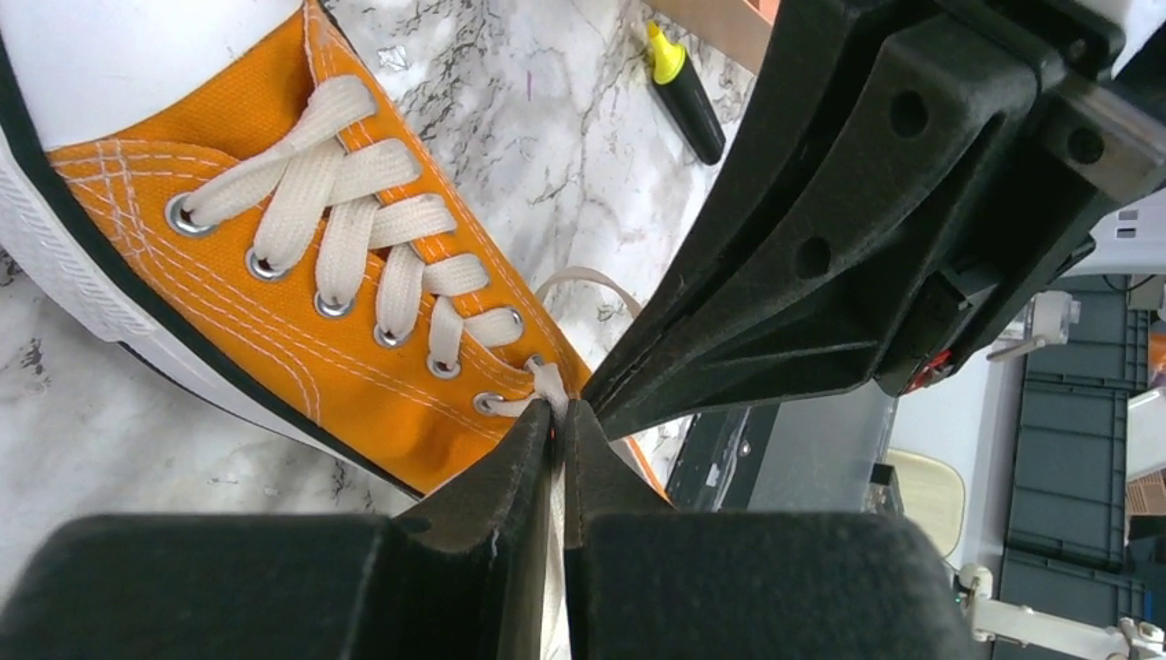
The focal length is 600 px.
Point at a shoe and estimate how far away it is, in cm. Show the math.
Pixel: (241, 223)
Endpoints: (102, 338), (401, 118)
Span in pixels = sqrt((401 - 102)^2 + (338 - 118)^2) = 371 px
Actual span: about 8.4 cm
Distance = focal length * actual span / span in pixels = 600 * 8.4 / 371 = 13.6 cm
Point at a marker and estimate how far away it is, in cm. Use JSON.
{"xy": [682, 95], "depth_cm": 32.4}
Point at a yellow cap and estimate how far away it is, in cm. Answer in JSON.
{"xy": [666, 51], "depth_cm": 30.5}
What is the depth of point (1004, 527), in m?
1.99
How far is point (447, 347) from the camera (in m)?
0.16
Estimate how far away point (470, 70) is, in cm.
22.3
